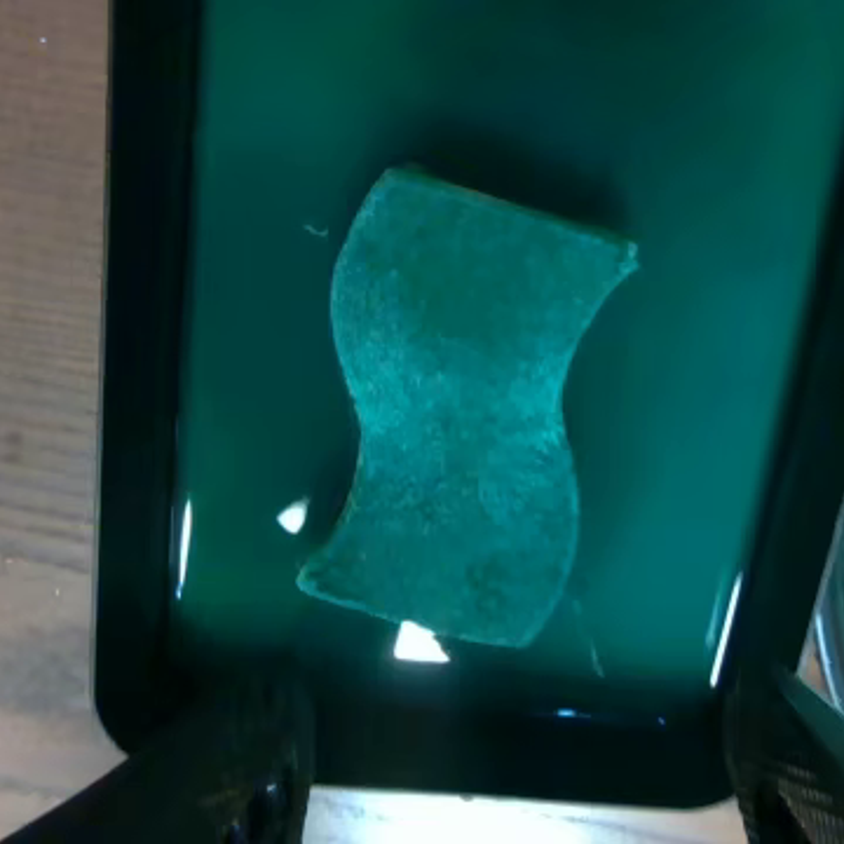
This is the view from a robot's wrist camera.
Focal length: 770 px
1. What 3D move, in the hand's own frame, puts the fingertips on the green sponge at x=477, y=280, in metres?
Left 0.010 metres / up 0.022 metres / forward 0.110 metres
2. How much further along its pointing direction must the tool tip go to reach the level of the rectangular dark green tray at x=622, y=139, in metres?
~0.148 metres
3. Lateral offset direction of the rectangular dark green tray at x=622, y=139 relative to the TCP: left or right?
Right
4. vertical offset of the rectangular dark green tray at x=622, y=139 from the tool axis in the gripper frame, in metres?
Up 0.051 metres
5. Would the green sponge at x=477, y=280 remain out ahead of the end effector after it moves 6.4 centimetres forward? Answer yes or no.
Yes
